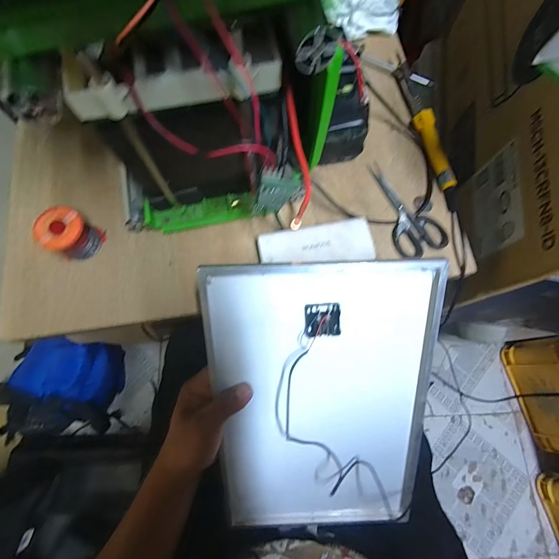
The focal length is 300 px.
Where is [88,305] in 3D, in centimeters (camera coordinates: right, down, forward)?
(-23.8, 3.2, 37.4)

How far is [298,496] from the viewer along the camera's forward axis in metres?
0.387

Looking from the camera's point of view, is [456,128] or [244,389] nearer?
[244,389]

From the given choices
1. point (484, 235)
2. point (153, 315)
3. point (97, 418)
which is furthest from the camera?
point (97, 418)

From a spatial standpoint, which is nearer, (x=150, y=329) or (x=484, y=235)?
(x=484, y=235)

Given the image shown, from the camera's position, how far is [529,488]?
0.971 metres

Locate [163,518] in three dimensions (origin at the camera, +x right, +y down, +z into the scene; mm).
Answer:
(-122, 252, 317)

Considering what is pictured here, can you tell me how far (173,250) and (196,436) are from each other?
22.0 centimetres

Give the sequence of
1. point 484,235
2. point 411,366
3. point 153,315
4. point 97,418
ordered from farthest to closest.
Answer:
point 97,418 → point 484,235 → point 153,315 → point 411,366

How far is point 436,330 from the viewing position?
29.8 cm

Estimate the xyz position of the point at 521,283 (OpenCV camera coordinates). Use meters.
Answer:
(0.289, 0.005, 0.359)

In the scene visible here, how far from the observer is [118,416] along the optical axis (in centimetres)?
102.0

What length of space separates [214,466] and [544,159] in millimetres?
525

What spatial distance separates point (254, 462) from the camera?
366 millimetres

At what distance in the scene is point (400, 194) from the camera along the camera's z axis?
42.1cm

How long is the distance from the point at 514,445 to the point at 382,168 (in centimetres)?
112.5

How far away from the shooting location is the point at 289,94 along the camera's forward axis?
275mm

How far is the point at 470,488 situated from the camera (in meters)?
0.966

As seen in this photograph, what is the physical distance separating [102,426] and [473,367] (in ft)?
4.144

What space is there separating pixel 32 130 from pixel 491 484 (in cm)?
145.2

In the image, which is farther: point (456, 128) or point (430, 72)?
point (430, 72)

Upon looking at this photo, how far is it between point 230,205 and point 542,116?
0.396m

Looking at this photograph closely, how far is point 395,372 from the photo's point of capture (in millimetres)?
338
